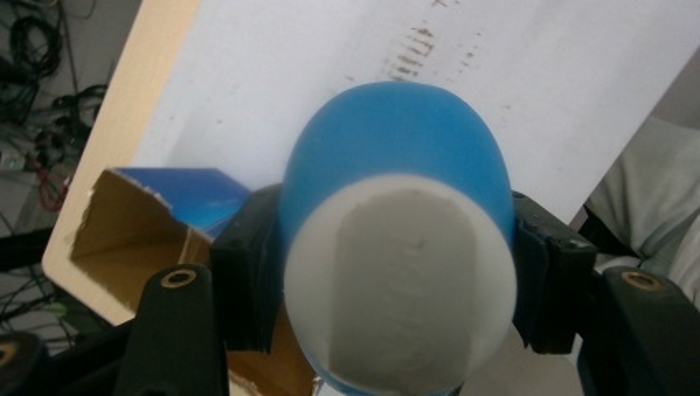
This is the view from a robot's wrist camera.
Taking pixel x=170, y=172 as the closer one, how much farther is pixel x=165, y=27? Answer in cm. Number only.
Answer: 8.7
Are the camera and pixel x=550, y=339 more than 6 centimeters apart? Write 1 for yes and 0 for no.
Answer: 1
Estimate depth: pixel x=456, y=48. Answer in cm. Number only.
Answer: 38.3
how far away is pixel x=260, y=335 from the camera in this shot
Answer in cm. Number only.
Answer: 7.7
Estimate the real-world distance between pixel x=98, y=306 and pixel x=550, y=339. Answer in cm. Number only.
Answer: 64.9
